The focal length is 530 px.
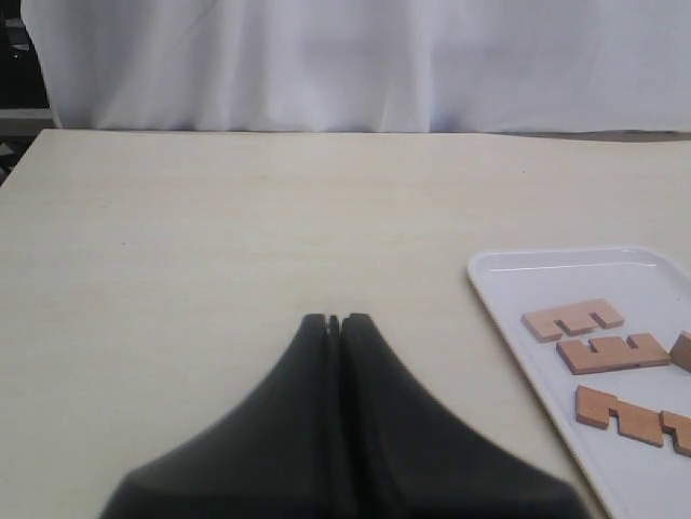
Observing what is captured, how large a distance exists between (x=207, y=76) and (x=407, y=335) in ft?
1.360

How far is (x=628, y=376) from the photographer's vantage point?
0.352m

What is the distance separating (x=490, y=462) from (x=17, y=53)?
0.743m

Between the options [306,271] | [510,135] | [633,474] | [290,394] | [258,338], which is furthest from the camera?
[510,135]

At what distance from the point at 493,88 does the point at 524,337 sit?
39.8 cm

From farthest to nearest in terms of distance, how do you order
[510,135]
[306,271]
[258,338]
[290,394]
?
[510,135] > [306,271] > [258,338] > [290,394]

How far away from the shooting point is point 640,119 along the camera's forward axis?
27.59 inches

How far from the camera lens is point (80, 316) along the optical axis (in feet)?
1.257

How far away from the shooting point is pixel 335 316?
0.390 meters

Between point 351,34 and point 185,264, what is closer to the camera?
point 185,264

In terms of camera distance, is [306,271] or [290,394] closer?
[290,394]

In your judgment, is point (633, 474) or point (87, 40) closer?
point (633, 474)

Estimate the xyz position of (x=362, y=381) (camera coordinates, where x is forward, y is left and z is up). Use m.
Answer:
(0.088, -0.003, -0.024)

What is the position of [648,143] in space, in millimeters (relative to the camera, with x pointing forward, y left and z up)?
(708, -402, 122)

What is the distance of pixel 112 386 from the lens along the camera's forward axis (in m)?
0.333

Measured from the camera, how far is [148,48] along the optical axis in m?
0.603

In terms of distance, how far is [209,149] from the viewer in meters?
0.625

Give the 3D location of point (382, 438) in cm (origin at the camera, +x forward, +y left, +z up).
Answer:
(6.9, -0.5, -2.6)

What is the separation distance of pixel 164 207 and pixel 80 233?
77 millimetres

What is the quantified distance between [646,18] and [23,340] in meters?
0.708

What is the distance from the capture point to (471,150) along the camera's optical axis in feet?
2.171

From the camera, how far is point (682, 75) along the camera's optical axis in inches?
26.27

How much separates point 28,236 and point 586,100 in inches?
25.33
